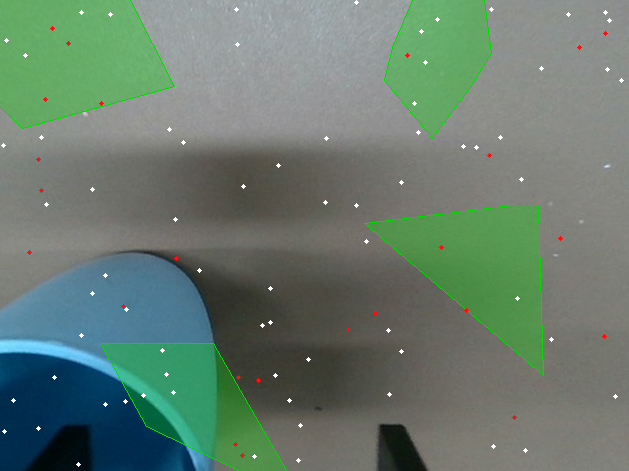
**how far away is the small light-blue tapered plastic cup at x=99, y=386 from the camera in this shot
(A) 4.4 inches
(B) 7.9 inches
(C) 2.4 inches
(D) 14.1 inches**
B

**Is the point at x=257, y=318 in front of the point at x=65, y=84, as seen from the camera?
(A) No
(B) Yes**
A

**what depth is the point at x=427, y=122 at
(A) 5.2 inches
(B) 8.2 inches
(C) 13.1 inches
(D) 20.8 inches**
B

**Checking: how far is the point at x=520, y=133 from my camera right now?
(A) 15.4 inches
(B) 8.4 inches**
B

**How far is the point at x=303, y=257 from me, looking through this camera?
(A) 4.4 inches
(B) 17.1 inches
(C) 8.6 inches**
C

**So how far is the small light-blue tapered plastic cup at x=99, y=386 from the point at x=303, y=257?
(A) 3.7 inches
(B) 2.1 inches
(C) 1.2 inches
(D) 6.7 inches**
A

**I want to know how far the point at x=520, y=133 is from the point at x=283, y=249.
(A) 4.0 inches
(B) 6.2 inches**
A

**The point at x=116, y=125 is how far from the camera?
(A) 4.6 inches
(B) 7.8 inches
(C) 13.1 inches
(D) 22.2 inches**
B

